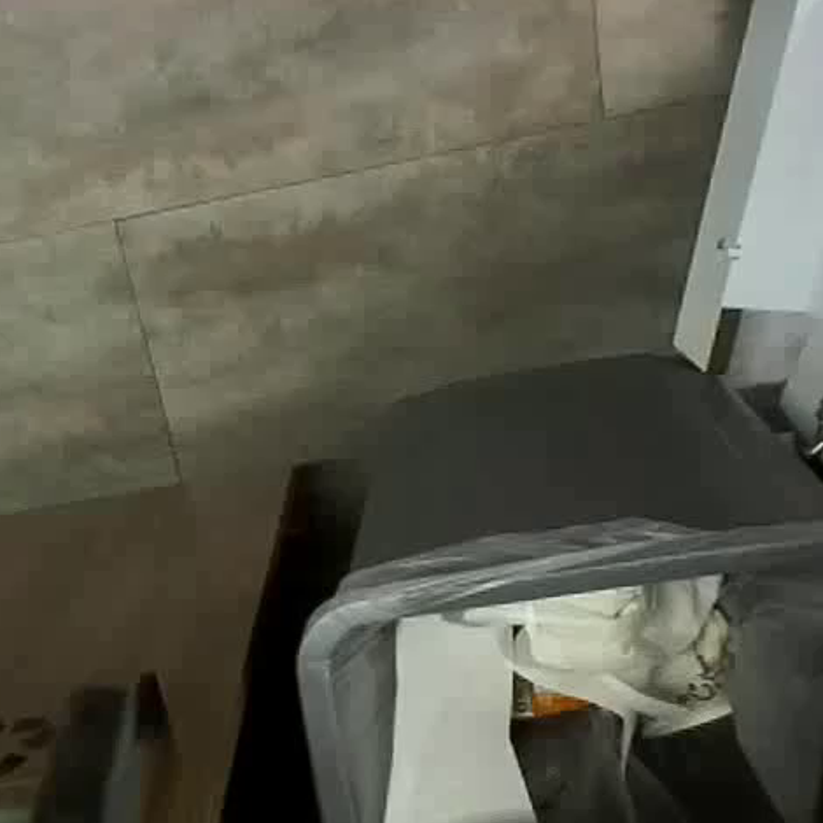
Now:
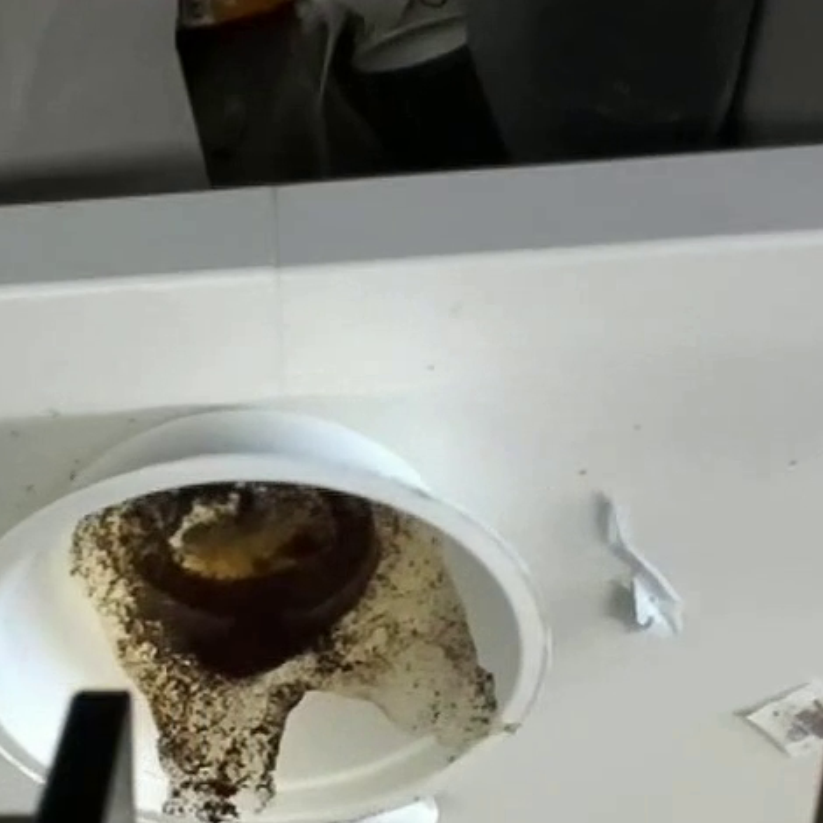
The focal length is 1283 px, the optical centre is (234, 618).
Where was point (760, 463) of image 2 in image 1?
out of view
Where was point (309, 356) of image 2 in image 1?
out of view
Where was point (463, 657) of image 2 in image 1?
out of view
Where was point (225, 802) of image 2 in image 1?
out of view
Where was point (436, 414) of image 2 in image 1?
out of view
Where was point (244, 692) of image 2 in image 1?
out of view
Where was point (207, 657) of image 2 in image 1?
out of view
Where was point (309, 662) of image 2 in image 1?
out of view
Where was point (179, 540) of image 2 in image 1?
out of view
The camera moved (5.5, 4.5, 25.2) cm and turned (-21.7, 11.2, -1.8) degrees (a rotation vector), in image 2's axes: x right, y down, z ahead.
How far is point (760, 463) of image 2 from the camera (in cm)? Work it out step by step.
In image 1: out of view, so can't triangulate
Estimated depth ≈ 35.1 cm
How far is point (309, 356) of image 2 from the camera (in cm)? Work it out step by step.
In image 1: out of view, so can't triangulate
Estimated depth ≈ 32.4 cm
